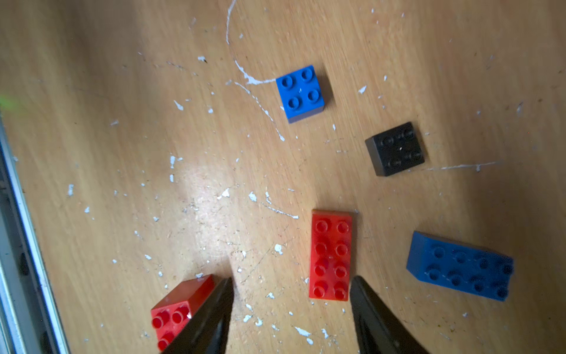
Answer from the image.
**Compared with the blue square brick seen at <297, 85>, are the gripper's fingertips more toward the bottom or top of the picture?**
bottom

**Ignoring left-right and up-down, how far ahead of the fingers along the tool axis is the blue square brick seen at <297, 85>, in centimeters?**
10.6

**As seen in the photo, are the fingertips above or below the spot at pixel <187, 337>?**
above

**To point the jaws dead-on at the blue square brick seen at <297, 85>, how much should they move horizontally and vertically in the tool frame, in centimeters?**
0.7 right, 7.7 up

